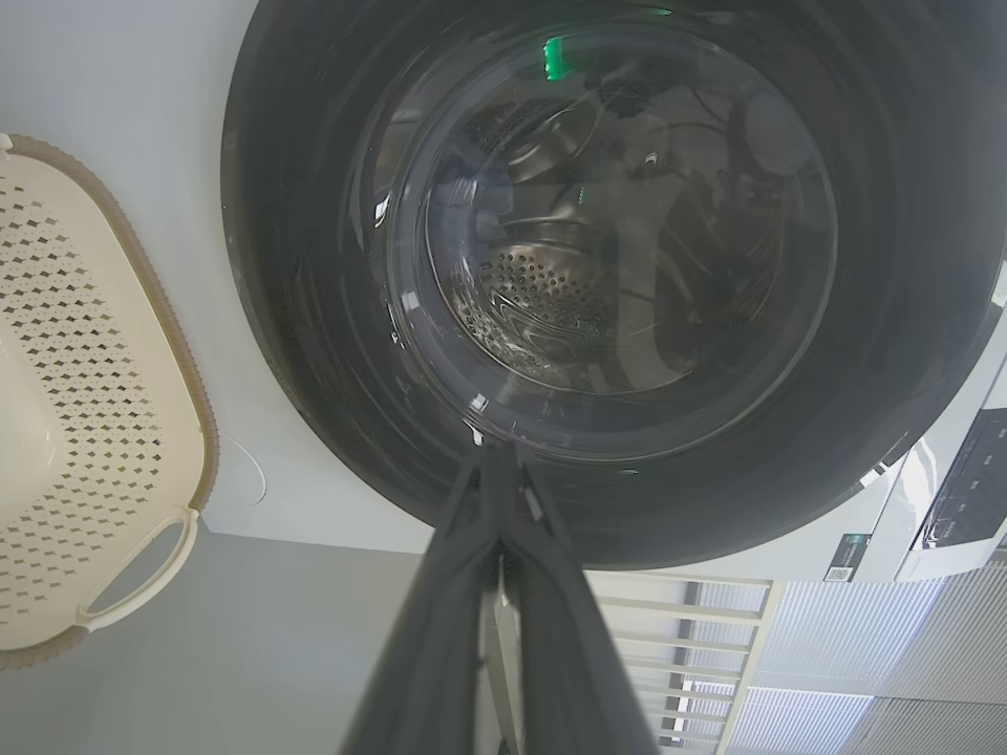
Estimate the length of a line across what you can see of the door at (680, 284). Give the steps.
True span ≈ 42.6 cm
Endpoints: (237, 284), (994, 284)
Apparent span = 994 - 237 = 757 px
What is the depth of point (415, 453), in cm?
38.3
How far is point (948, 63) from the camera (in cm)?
20.9
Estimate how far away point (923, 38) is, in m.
0.208
